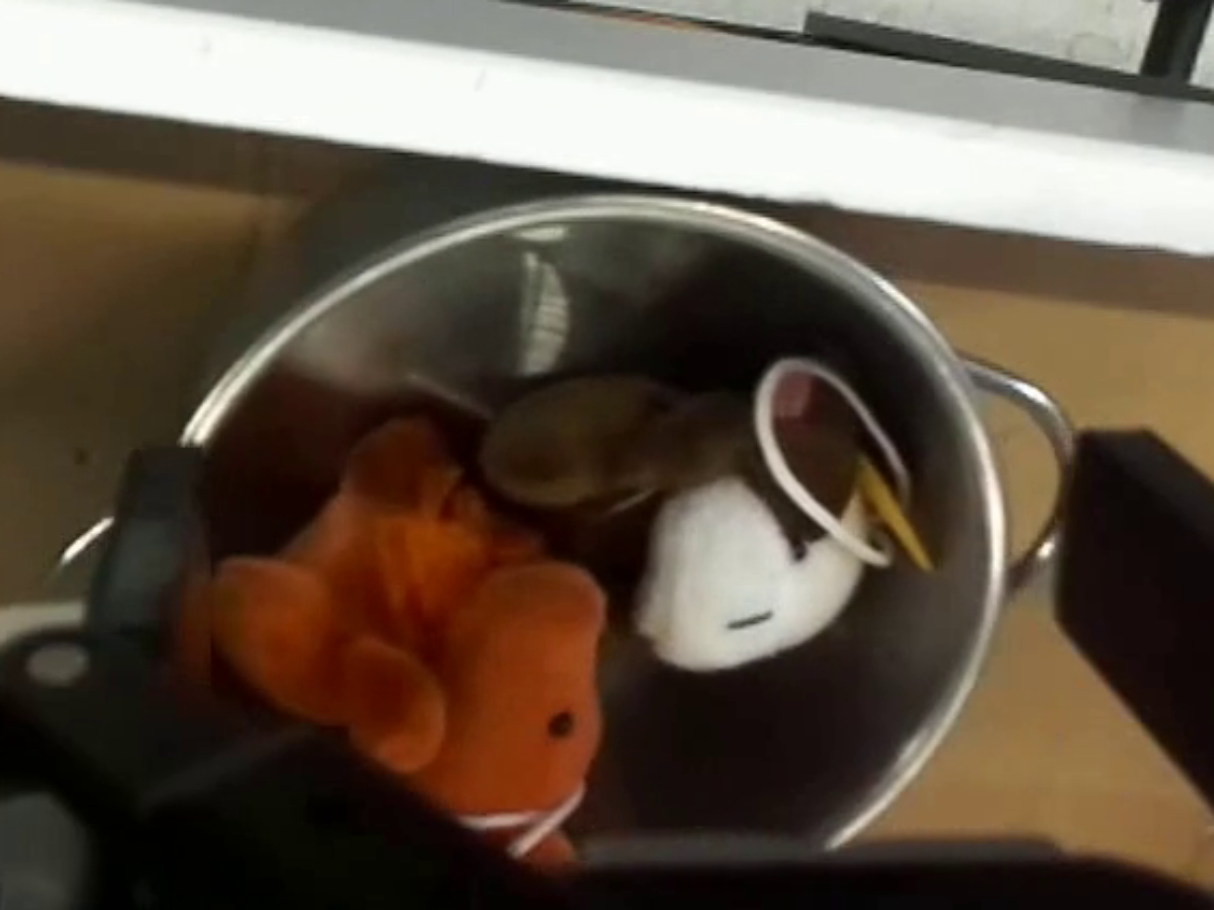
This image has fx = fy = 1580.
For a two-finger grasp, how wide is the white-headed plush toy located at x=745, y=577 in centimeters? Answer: approximately 3.0 cm
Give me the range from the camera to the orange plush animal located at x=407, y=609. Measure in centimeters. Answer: approximately 23.8 cm
